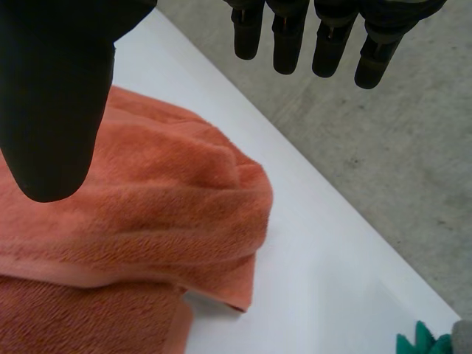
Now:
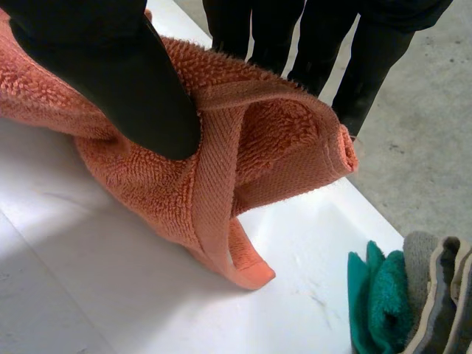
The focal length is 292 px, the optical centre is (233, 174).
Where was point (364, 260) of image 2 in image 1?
[413, 343]
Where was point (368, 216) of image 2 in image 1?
[417, 291]
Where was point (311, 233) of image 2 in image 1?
[360, 314]
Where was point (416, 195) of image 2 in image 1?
[468, 272]
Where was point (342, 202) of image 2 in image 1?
[389, 277]
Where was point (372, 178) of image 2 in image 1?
[420, 250]
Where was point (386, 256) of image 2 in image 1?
[435, 339]
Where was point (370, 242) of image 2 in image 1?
[419, 322]
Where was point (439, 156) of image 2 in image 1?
out of view
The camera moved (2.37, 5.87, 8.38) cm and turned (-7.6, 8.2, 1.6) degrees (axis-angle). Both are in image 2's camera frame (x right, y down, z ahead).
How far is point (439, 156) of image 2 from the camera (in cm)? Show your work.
Match in image 1: out of view, so can't triangulate
Estimated depth ≈ 52.0 cm
